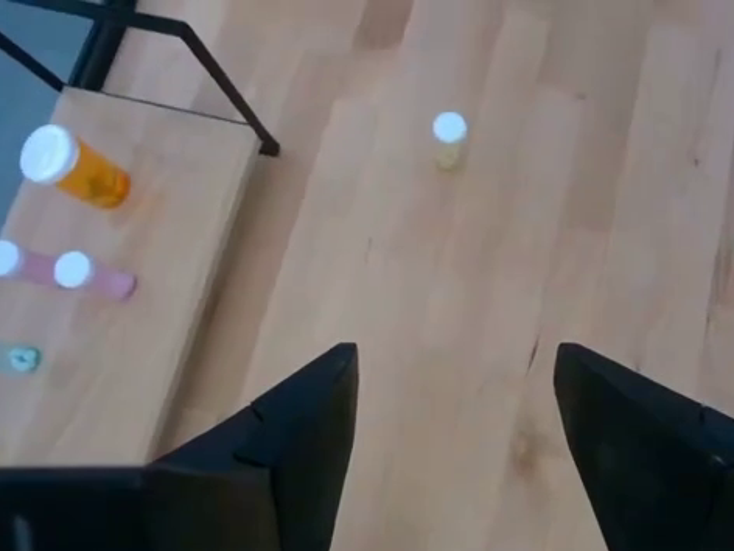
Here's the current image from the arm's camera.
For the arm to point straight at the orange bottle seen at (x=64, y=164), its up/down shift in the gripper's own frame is 1.3 centimeters up.
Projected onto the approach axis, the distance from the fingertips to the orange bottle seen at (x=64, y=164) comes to 27.8 centimeters.
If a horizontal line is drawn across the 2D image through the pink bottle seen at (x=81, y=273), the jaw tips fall below it.
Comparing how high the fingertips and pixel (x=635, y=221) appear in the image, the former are lower.
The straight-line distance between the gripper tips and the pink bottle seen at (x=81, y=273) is 35.3 centimeters.
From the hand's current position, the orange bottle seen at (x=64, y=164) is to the left.
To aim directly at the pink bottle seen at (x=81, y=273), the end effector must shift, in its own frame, down.
